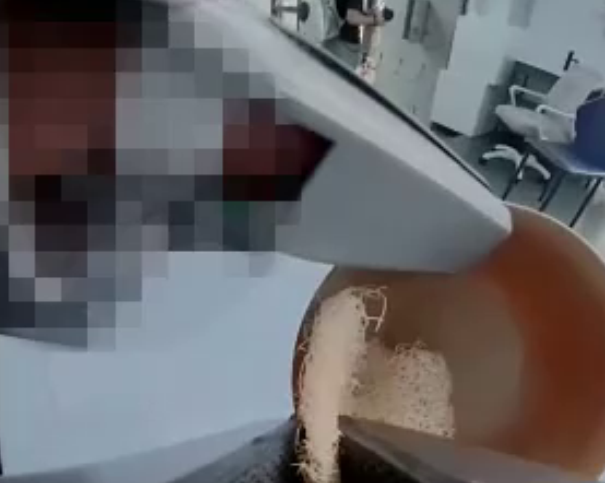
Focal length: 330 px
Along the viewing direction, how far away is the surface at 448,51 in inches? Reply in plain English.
102.9 inches from the camera.
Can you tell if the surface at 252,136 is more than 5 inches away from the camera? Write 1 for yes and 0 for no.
0
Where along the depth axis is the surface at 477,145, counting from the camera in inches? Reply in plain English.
About 103.0 inches.
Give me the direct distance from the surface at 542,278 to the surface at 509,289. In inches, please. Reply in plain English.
~0.5 inches
